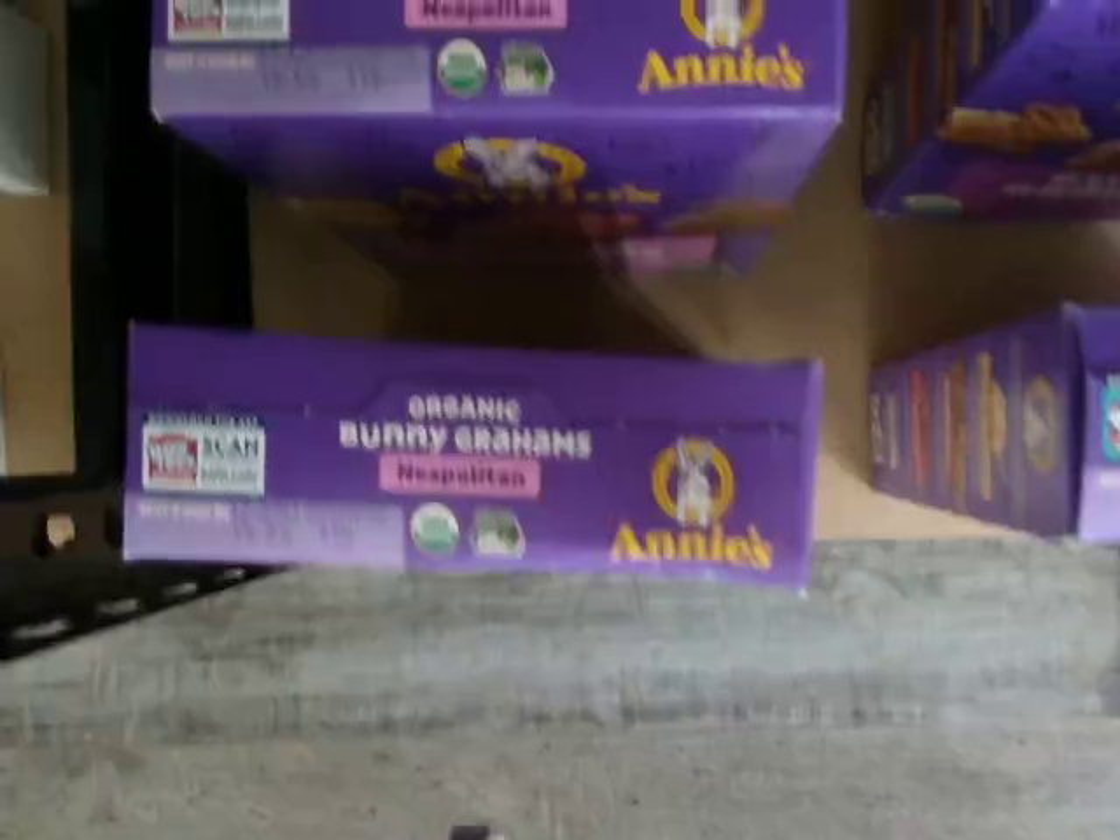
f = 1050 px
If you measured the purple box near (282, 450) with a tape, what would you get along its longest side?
Best guess, 14 cm.
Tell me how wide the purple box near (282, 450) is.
That'd be about 4 cm.
